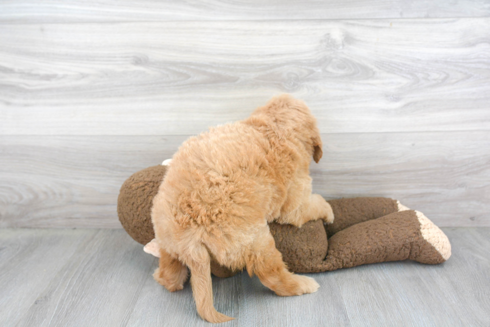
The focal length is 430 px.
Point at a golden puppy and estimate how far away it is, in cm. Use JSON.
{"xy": [237, 200], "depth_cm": 64.1}
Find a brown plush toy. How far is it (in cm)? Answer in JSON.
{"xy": [312, 239], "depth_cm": 75.6}
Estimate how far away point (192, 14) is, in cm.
82.6
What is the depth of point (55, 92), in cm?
88.1
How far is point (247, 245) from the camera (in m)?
0.65
